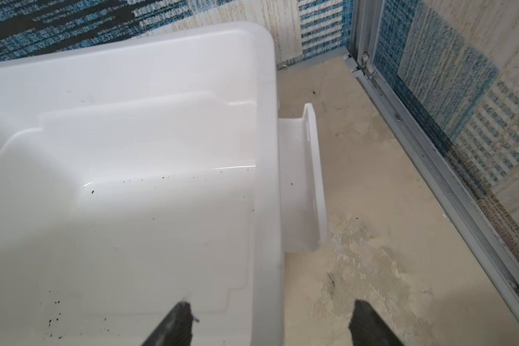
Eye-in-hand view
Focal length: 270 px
Measured at the fingertips, my distance to the white bin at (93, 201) is 362 mm.
